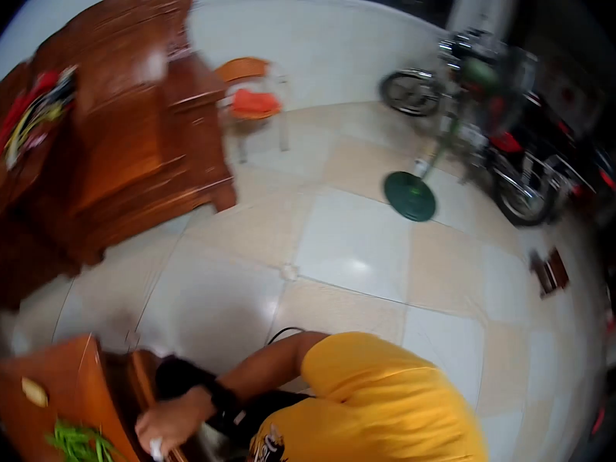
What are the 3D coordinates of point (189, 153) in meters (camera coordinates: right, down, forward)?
(-0.455, -0.299, 0.802)

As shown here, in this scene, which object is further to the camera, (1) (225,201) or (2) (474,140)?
(2) (474,140)

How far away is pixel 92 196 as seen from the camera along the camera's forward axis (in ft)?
2.307

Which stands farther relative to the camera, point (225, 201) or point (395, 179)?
point (395, 179)

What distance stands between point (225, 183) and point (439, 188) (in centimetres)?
140.3

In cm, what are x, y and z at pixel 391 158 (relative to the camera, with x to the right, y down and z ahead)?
(58.1, -49.9, 151.9)

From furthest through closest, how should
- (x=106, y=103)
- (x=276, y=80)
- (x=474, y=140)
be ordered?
(x=474, y=140)
(x=276, y=80)
(x=106, y=103)

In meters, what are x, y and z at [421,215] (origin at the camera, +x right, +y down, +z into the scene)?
(0.700, -0.093, 1.344)

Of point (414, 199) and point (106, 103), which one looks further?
point (414, 199)

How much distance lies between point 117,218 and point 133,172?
0.806 ft

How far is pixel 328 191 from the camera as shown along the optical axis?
128.6 cm

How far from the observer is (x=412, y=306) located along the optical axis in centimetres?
102.1

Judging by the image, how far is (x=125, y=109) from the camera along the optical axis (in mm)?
718

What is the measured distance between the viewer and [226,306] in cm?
89.9

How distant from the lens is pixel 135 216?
866 millimetres

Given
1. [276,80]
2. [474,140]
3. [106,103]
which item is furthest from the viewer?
[474,140]

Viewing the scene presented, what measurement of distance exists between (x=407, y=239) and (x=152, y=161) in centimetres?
129.9

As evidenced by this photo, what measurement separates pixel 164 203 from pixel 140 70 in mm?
715

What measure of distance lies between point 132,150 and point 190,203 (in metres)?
0.386

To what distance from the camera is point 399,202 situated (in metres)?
1.358

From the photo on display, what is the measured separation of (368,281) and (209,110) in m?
0.995

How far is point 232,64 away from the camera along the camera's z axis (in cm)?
102.3

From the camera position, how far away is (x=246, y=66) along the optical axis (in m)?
1.085
